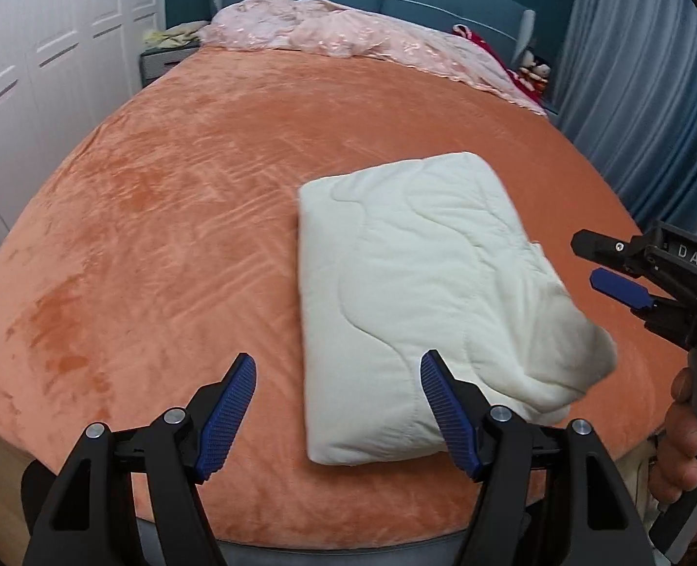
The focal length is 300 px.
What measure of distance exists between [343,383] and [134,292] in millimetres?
269

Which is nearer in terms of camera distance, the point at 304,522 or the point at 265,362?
the point at 304,522

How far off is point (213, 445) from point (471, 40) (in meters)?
1.870

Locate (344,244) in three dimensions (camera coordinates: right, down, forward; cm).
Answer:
(-0.3, -3.4, 26.0)

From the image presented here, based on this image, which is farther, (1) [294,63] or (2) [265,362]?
(1) [294,63]

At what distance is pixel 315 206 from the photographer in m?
0.314

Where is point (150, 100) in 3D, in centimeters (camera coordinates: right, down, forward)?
(-54.1, -50.1, 57.5)

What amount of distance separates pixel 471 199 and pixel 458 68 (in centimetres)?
132.3

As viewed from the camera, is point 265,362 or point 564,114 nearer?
point 265,362

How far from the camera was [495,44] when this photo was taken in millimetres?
1222

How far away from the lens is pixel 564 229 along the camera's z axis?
524mm

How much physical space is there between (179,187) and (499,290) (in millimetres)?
448

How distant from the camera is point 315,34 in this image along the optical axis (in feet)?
3.125

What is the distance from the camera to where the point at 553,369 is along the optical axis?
0.156m

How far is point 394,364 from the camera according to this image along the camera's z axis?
0.188 m

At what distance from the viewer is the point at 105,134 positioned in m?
0.459

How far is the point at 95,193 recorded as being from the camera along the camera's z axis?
0.357 meters
